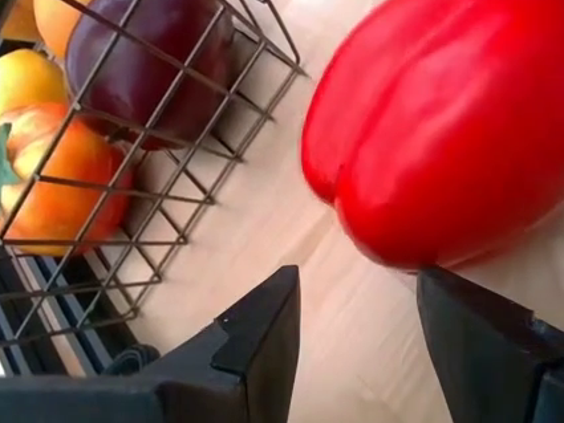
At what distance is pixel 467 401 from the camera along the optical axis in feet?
0.247

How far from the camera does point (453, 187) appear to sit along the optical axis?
0.094m

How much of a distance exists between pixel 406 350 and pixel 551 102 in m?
0.104

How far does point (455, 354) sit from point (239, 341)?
4.2cm

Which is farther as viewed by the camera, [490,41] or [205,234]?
[205,234]

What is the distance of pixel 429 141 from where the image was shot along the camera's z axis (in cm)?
9.4

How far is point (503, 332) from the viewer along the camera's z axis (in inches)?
2.57

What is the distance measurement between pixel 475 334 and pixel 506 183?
0.040 meters

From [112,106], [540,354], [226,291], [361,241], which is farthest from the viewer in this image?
[226,291]

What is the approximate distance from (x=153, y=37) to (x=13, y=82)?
5.59 inches

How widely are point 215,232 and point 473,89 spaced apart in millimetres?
154

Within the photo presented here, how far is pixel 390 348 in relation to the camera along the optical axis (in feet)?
0.532

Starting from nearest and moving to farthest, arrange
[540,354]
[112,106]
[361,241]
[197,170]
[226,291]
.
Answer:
[540,354], [361,241], [112,106], [226,291], [197,170]

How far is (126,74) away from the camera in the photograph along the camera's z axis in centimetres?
17.8

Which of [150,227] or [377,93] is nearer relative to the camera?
[377,93]

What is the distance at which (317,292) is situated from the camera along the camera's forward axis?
7.20 inches

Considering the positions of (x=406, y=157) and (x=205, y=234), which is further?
(x=205, y=234)

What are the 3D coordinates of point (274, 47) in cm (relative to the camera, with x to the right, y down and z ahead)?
(-0.3, -7.7, 20.2)

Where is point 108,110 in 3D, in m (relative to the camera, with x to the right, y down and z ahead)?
(-0.071, -0.042, 0.183)

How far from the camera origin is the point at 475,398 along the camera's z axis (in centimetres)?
7.2

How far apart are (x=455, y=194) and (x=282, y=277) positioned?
43 mm

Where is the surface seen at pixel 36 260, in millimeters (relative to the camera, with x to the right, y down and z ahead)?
(-148, 30, 271)

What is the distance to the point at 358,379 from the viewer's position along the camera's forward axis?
16.7 cm
